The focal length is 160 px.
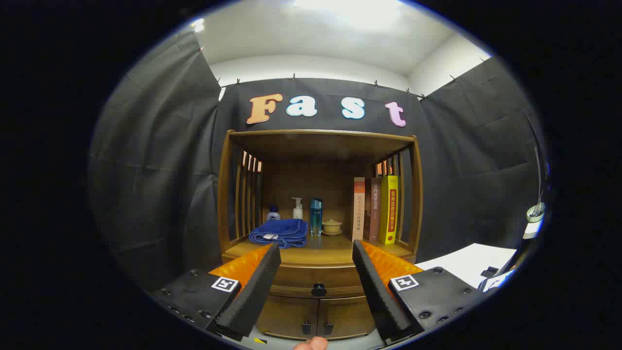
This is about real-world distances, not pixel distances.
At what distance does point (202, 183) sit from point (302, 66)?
218.1cm

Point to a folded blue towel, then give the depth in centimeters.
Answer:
(279, 232), 54.8 centimeters

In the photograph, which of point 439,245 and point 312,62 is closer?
point 439,245

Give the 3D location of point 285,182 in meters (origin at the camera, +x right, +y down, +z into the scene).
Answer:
(-0.152, 0.007, 0.821)

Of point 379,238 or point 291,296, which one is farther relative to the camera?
point 379,238

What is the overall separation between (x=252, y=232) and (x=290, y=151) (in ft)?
1.305

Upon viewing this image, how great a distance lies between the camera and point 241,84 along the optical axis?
139.1 cm

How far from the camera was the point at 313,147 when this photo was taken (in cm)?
57.9

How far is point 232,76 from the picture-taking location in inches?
63.62

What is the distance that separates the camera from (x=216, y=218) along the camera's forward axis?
1083 millimetres

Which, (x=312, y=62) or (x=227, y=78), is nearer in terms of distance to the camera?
(x=227, y=78)

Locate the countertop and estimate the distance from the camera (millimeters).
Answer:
(330, 245), 564 millimeters

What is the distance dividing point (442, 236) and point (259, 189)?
170.2 cm

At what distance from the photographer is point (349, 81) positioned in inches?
56.93

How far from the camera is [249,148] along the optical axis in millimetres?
584

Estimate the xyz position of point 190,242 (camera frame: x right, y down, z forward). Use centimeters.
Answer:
(-90.7, 51.0, 80.7)

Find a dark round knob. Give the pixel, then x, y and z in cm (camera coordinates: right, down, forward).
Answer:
[319, 289], at (1.1, 33.6, 33.3)

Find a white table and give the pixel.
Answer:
(469, 265)

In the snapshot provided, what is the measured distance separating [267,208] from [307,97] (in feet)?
4.048

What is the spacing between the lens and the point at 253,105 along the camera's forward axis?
132.2cm

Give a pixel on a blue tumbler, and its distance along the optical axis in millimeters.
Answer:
(316, 216), 739 millimeters

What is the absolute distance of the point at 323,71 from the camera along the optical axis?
5.720 ft

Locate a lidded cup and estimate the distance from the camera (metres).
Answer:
(332, 226), 0.706 metres
